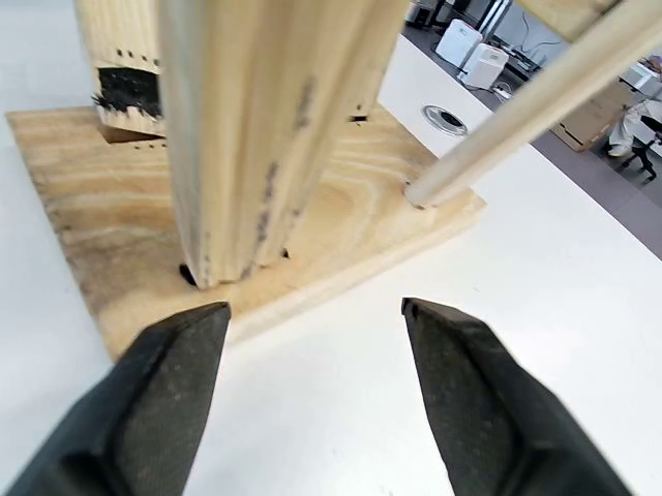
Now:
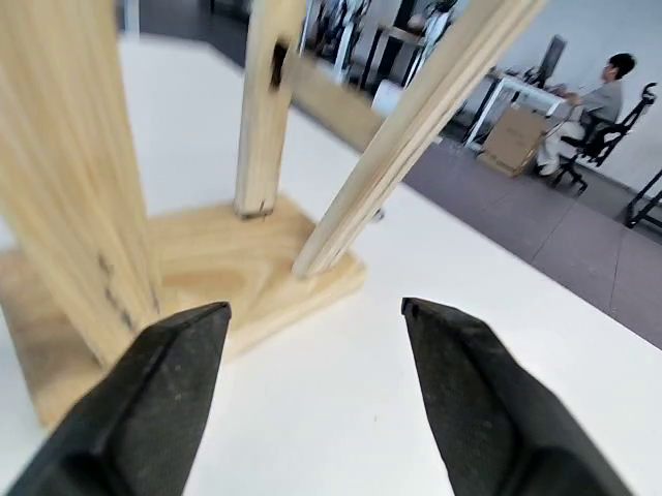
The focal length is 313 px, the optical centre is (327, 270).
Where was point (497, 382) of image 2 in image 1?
on the gripper
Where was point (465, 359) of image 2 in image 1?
on the gripper
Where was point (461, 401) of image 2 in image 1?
on the gripper
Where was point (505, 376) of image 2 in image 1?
on the gripper
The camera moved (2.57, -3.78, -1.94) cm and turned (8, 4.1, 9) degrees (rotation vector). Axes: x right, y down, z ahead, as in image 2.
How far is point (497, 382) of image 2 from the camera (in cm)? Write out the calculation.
Match in image 1: it moves with the camera, so can't triangulate
Depth ≈ 5.9 cm
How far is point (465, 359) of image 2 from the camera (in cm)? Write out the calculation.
Match in image 1: it moves with the camera, so can't triangulate
Depth ≈ 6.6 cm
